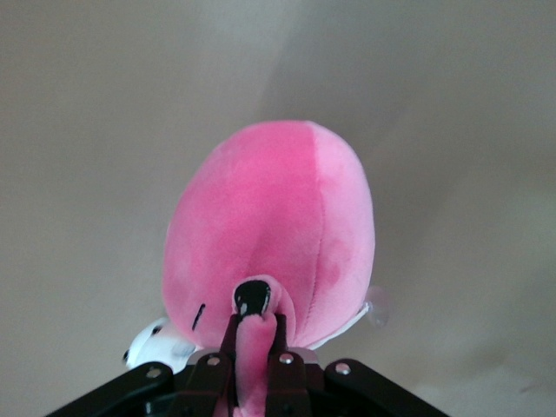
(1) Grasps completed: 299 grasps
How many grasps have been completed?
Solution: 299 grasps have been completed.
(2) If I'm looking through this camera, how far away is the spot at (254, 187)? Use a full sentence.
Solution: The range from the camera to the spot at (254, 187) is 18.4 cm.
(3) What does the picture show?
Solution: A black gripper is at a pink plush toy, with a small white object with dark spots beside it, against a plain grayish background.
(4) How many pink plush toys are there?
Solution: There is one pink plush toy.
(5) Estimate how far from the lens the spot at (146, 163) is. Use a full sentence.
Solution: Measured from the camera, the spot at (146, 163) is 42.5 cm away.
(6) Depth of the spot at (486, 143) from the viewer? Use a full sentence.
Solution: The camera sees the spot at (486, 143) at a depth of 43.2 cm.
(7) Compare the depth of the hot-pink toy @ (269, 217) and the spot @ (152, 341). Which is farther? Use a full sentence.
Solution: Depth comparison of the hot-pink toy @ (269, 217) and the spot @ (152, 341): the farther is the spot @ (152, 341).
